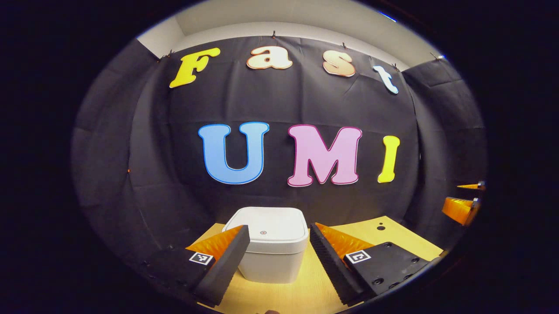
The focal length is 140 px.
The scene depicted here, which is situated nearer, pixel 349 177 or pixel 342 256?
pixel 342 256

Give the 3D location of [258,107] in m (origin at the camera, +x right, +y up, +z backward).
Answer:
(-0.097, 0.279, -0.578)

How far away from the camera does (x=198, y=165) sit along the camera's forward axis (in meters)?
0.602

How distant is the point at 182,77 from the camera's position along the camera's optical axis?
0.512 metres

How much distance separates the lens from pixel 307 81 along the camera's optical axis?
56.5 centimetres

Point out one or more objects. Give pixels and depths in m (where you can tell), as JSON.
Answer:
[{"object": "wooden table", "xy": [305, 288]}, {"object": "white garbage bin", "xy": [271, 248], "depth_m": 0.245}]

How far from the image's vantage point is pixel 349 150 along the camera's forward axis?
60.2 centimetres

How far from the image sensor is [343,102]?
0.575 meters

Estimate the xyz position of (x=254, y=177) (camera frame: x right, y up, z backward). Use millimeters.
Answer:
(-115, -82, -621)

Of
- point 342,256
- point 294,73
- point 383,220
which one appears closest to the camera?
point 342,256

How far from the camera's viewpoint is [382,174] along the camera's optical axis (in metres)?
0.632

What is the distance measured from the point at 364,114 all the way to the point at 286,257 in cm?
74.6

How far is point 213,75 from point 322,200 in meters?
0.943

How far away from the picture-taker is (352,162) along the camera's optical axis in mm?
613

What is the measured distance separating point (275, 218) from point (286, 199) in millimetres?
302

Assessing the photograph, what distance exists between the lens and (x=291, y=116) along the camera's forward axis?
1.918 feet

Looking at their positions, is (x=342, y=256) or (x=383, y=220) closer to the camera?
(x=342, y=256)

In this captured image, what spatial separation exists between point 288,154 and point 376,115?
53.1 centimetres
